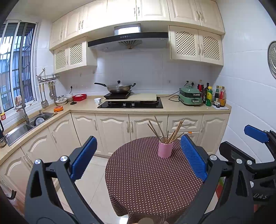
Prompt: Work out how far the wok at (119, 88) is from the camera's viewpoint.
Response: 1.215 m.

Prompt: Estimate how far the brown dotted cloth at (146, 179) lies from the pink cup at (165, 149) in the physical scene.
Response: 0.191 m.

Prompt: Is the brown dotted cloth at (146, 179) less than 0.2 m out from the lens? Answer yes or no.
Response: No.

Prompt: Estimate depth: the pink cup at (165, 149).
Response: 0.527 m.

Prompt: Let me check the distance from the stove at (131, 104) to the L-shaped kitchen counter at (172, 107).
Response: 0.450 m.

